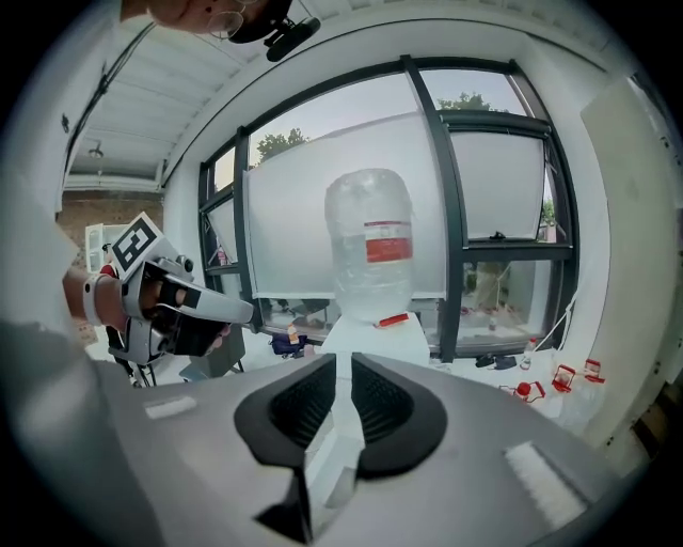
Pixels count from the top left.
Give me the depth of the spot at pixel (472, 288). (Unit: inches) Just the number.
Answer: 34.3
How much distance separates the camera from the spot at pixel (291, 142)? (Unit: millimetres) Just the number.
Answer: 1117
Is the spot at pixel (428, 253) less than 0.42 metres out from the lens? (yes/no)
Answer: no
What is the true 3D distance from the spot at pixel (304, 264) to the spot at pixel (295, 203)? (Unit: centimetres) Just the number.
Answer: 47.7
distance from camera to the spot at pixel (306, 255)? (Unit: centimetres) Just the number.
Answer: 119.0
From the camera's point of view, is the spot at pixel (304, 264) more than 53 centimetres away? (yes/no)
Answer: yes
